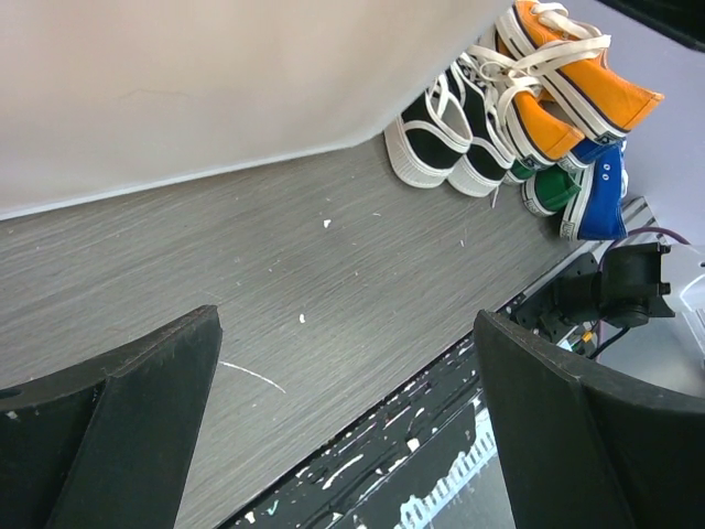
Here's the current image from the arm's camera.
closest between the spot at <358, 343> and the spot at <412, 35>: the spot at <412, 35>
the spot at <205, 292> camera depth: 394 mm
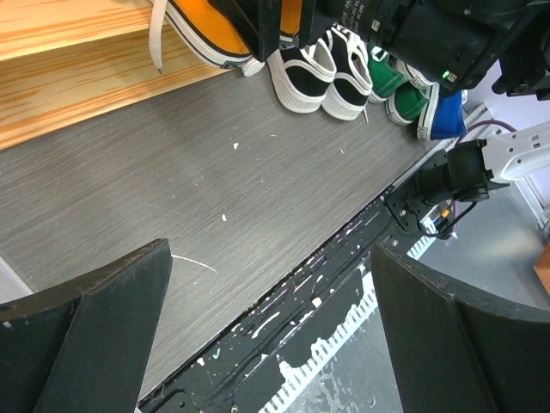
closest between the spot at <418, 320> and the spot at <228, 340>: the spot at <418, 320>
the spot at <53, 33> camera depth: 266 mm
